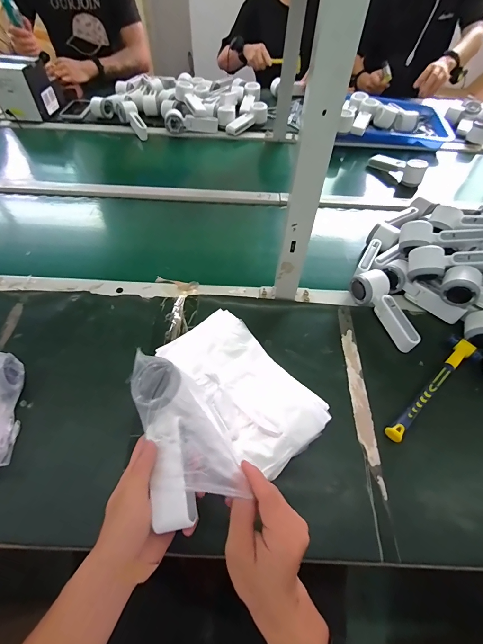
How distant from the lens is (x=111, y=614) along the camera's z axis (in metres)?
0.30

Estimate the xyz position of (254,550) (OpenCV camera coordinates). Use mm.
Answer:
(12, 201, 276)

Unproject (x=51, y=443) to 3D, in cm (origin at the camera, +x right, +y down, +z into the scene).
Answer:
(-28.6, 18.3, 47.3)

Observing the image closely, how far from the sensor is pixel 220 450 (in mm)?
308

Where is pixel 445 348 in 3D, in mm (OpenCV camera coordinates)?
(364, 48, 560)

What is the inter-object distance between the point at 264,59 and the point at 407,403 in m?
1.35

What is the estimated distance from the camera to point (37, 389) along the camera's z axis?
0.51m

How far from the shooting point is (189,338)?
48.6cm

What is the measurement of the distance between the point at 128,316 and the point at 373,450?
0.47m

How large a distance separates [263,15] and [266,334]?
4.642 ft

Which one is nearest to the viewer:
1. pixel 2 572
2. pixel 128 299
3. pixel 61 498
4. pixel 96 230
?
pixel 61 498

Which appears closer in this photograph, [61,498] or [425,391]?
[61,498]

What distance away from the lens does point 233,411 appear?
1.398 ft

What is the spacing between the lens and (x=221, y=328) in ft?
1.64

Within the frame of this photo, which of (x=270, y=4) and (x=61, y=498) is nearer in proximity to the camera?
(x=61, y=498)

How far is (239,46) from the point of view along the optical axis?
1.27m

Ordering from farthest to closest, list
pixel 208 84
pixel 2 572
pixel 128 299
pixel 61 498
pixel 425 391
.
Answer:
1. pixel 208 84
2. pixel 2 572
3. pixel 128 299
4. pixel 425 391
5. pixel 61 498

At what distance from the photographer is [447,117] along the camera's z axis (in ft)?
3.65

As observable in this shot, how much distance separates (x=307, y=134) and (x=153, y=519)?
17.73 inches

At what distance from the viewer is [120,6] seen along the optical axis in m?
1.15

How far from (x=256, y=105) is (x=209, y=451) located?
111.5cm

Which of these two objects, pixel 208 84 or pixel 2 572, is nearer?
pixel 2 572
